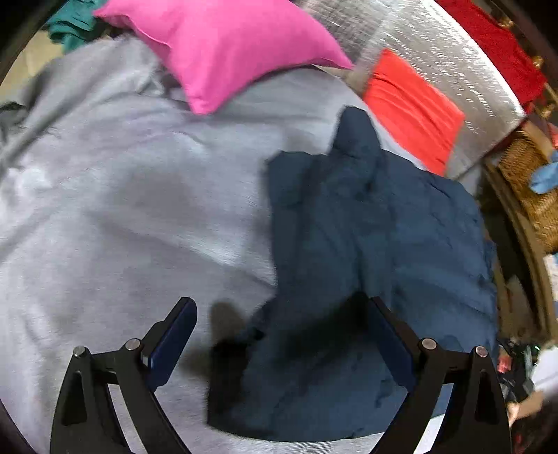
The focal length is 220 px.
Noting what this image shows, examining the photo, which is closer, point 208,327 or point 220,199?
point 208,327

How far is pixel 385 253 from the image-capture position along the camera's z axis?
13.8 centimetres

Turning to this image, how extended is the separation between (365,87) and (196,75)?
2.244 feet

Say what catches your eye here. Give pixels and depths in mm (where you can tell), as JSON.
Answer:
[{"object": "wicker basket", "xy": [519, 165]}, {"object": "red-orange cushion", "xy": [412, 108], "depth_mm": 478}, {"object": "light grey bed cover", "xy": [122, 209], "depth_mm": 120}, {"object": "dark navy garment", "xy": [366, 262]}, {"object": "pink pillow", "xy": [216, 48]}, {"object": "silver quilted panel", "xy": [435, 45]}]

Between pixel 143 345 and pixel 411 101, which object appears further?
pixel 411 101

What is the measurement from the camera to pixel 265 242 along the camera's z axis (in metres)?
0.16

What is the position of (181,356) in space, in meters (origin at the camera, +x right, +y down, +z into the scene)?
(-0.055, 0.066, 0.099)

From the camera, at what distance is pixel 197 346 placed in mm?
105

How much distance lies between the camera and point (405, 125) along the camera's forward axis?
488 millimetres

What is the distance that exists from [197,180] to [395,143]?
0.46 m

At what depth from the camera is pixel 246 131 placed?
212 millimetres

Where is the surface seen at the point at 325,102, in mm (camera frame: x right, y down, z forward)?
(78, -228, 297)

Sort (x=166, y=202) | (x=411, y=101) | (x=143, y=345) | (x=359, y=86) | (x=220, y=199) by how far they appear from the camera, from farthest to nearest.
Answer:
(x=359, y=86) > (x=411, y=101) > (x=220, y=199) > (x=166, y=202) > (x=143, y=345)

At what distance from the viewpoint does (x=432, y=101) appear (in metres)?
0.47

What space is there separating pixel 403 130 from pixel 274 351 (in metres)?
0.66

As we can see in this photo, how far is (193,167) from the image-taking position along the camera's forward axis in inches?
6.37

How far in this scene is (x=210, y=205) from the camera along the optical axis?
0.500 feet

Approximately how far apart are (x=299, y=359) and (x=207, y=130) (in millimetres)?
214
